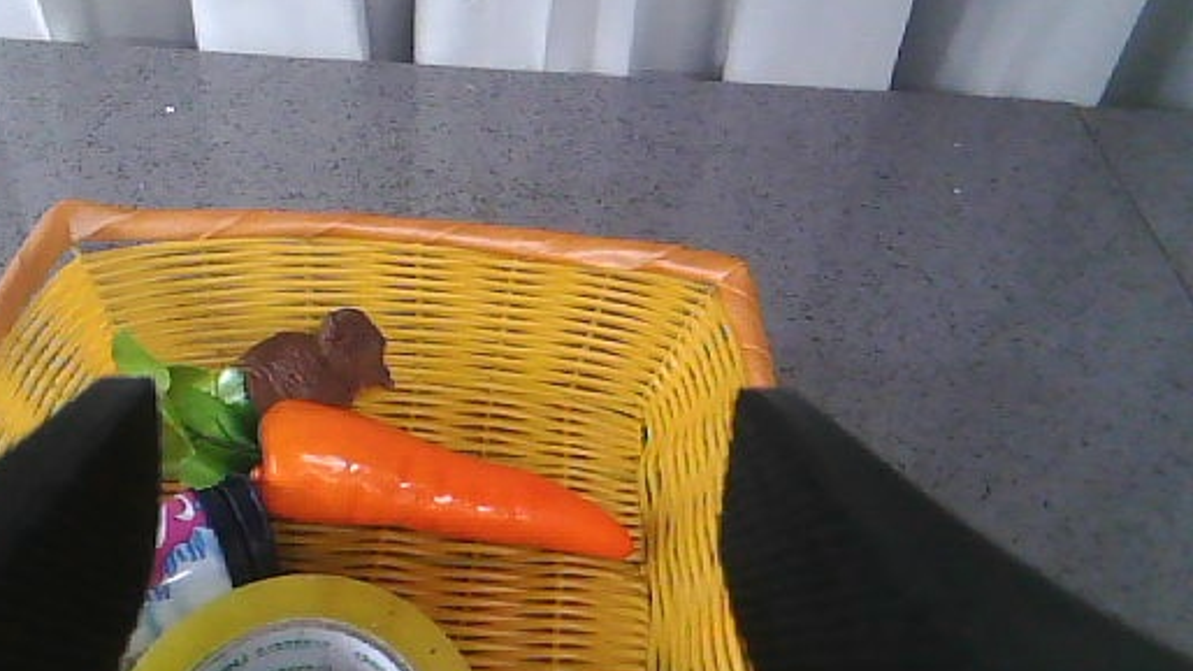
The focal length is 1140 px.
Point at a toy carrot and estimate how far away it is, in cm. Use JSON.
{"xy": [337, 467], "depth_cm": 39.2}
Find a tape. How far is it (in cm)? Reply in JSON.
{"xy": [300, 641], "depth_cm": 34.8}
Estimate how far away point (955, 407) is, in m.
0.490
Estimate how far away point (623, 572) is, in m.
0.418
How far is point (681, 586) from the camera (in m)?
0.399
